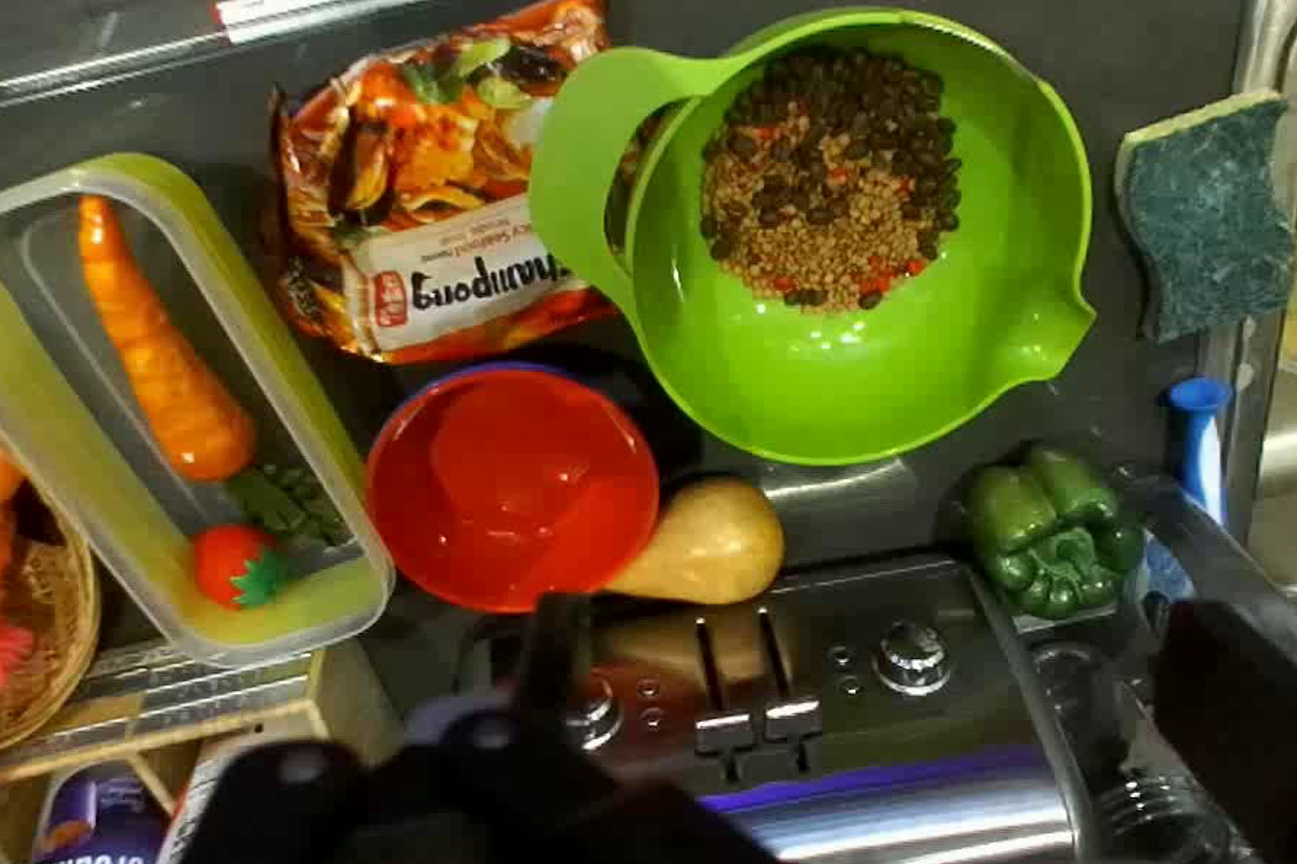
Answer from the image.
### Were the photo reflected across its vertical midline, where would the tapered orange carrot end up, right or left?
right

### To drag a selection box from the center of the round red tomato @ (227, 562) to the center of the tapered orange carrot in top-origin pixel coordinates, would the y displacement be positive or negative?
negative

